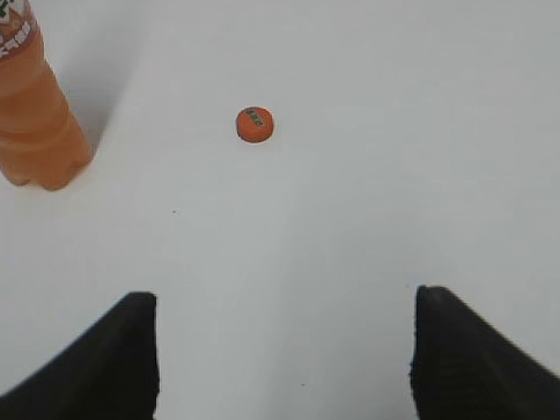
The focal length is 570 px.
### Work out whether point (488, 241) or point (50, 54) is the more distant one.
Point (50, 54), it's more distant.

### the depth at point (448, 96)? Give it in cm.
49.3 centimetres.

### How much distance separates the camera from point (149, 141)? Give it in cm.
Around 45.2 centimetres.

### At what distance from the camera does point (389, 316) appear? Give it in cm.
Maybe 36.8 centimetres.

### Which of point (31, 96) and point (115, 415) is the camera farther from?
Looks like point (31, 96).

### I want to know how far point (389, 316) is from point (50, 54). Give it in cm.
roughly 36.9 centimetres

### How far is point (31, 96) away from point (448, 96)? Give it in cm.
I'd say 33.0 centimetres.

